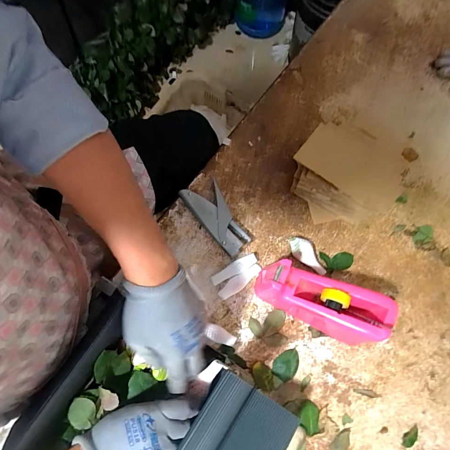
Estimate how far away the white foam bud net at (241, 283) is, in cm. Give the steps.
Endpoints: (219, 297), (259, 266)
True size ≈ 8.9 cm
Size in pixels = sqrt((259 - 219)^2 + (297 - 266)^2) = 51 px
Focal length ≈ 300 px
Depth = focal length * true size / size in pixels = 300 * 8.9 / 51 = 52.4 cm
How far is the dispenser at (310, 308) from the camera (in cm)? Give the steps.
Endpoints: (256, 279), (392, 330)
True size ≈ 23.0 cm
Size in pixels = sqrt((392 - 256)^2 + (330 - 279)^2) = 145 px
Depth = focal length * true size / size in pixels = 300 * 23.0 / 145 = 47.6 cm
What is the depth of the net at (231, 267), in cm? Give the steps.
Endpoints: (212, 281), (255, 255)
True size ≈ 9.0 cm
Size in pixels = sqrt((255 - 212)^2 + (281 - 255)^2) = 50 px
Depth = focal length * true size / size in pixels = 300 * 9.0 / 50 = 54.0 cm
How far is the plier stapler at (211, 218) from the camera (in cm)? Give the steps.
Endpoints: (188, 189), (233, 258)
True size ≈ 14.9 cm
Size in pixels = sqrt((233 - 188)^2 + (258 - 189)^2) = 82 px
Depth = focal length * true size / size in pixels = 300 * 14.9 / 82 = 54.5 cm
